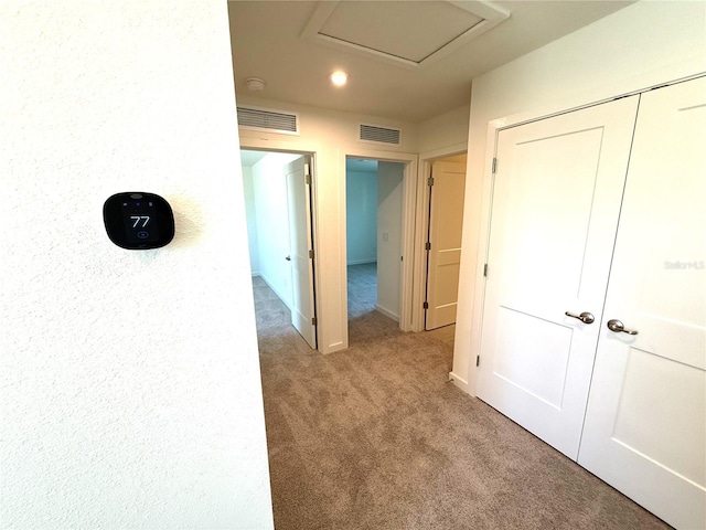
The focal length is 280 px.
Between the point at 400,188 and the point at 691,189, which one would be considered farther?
the point at 400,188

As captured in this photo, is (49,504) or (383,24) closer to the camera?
(49,504)

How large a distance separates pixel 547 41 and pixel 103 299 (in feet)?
7.24

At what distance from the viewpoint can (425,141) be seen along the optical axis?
9.57 ft

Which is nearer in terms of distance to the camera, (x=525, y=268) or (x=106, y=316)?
(x=106, y=316)

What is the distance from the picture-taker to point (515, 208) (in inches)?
69.2

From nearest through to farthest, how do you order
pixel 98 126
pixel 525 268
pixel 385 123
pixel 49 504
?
pixel 98 126 → pixel 49 504 → pixel 525 268 → pixel 385 123

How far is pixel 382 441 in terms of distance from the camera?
1814 millimetres

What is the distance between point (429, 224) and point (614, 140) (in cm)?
190

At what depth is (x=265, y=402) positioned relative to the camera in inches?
87.5

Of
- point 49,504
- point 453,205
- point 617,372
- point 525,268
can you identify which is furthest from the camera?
point 453,205

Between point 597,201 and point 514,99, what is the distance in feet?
2.58

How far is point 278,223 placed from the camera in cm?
407

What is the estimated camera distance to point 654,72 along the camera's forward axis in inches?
48.1

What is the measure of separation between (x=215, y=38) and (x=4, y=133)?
0.38m

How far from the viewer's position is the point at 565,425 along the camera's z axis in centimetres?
168

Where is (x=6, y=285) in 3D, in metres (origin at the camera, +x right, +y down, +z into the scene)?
(-0.60, 0.04, 0.49)

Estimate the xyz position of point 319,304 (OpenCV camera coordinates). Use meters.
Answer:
(-0.34, 0.39, 2.83)

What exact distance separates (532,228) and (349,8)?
4.93 ft

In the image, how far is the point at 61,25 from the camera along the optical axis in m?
0.46

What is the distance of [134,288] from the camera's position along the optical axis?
562 millimetres

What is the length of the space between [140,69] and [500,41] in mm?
1750

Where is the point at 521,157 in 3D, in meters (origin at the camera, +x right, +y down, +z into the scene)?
(1.02, -0.65, 1.70)
